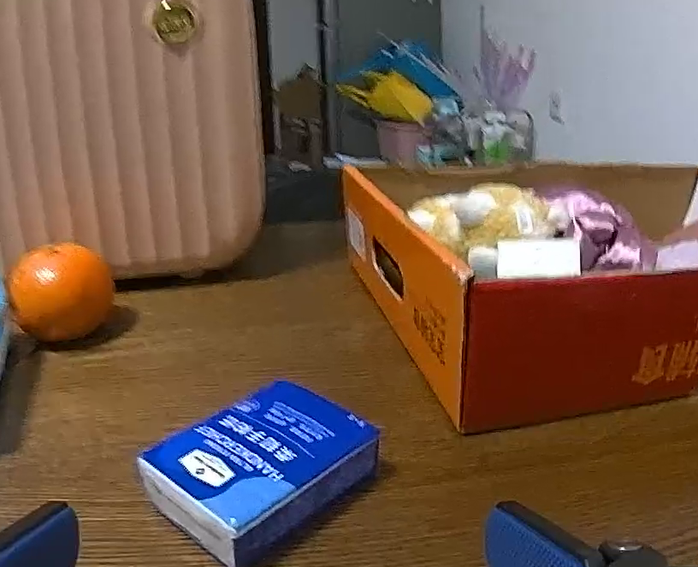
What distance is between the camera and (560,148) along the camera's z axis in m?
1.855

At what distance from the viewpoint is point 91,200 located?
1.270 feet

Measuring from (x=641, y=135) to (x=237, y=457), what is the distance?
1.485 meters

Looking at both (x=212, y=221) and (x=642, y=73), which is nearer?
(x=212, y=221)

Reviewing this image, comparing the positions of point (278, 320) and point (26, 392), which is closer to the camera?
point (26, 392)

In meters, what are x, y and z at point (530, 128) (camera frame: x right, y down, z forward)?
(0.604, -0.517, 2.023)

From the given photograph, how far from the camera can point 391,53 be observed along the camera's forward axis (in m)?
2.852

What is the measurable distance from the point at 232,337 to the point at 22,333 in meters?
0.137

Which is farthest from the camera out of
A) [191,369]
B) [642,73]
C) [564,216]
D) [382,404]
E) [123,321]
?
[642,73]

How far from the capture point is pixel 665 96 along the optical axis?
1295 millimetres

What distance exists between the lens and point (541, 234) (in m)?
0.338

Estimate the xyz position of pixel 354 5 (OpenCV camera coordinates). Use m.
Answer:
(0.049, -1.291, 2.777)

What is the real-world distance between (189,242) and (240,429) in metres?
0.214

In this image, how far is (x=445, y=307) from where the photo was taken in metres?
0.263

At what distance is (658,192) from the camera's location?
0.500m

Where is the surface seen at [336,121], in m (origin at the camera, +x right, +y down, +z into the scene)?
(-0.049, -0.765, 2.948)

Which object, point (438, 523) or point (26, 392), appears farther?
point (26, 392)

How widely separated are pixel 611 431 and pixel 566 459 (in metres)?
0.034

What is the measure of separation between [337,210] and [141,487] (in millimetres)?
1016

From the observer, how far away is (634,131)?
1448 millimetres

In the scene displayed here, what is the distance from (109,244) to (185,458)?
0.235m

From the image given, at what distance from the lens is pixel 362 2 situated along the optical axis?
9.111 feet

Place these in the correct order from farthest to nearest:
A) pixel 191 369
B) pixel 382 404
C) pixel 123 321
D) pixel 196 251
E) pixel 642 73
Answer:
1. pixel 642 73
2. pixel 196 251
3. pixel 123 321
4. pixel 191 369
5. pixel 382 404
